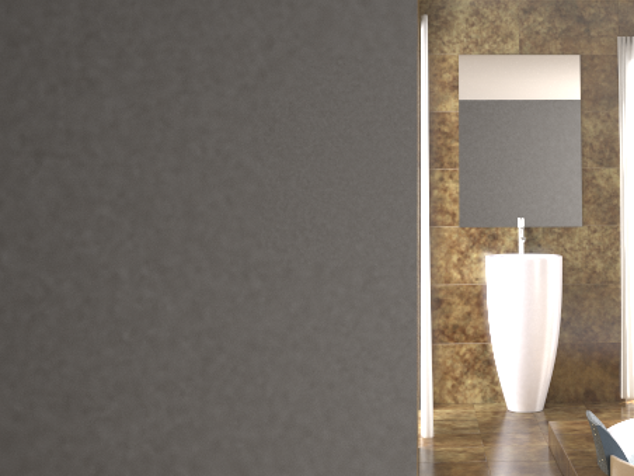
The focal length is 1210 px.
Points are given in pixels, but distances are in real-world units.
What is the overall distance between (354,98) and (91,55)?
0.83m

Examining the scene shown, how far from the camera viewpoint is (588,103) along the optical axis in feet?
24.5

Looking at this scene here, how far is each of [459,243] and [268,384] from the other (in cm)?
389

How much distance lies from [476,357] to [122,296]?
409 cm

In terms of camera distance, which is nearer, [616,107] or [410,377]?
[410,377]

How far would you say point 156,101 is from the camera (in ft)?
12.6

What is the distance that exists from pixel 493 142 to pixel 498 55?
549 mm

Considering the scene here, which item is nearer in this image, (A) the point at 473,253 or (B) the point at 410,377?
(B) the point at 410,377

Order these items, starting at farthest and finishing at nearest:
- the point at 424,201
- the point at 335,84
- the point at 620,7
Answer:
the point at 620,7
the point at 424,201
the point at 335,84

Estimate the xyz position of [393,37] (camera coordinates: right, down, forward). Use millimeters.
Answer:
(236, -625, 3761)

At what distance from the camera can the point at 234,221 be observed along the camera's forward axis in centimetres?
383

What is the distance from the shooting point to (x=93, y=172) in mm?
3861

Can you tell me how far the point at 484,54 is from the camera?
7.51 meters

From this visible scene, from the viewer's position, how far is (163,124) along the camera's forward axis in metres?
3.84

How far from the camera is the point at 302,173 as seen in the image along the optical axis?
12.5ft

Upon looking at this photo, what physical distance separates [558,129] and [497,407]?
1.72 metres

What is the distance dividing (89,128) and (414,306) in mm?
1145

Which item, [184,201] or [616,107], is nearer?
[184,201]

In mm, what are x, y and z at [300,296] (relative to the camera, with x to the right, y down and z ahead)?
(-44, 173, 3826)

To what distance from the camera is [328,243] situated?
12.5ft

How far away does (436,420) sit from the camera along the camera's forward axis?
7.13 metres

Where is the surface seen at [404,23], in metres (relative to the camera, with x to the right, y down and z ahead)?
(0.27, -0.67, 3.76)

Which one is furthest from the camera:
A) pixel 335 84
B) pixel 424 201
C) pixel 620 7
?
pixel 620 7
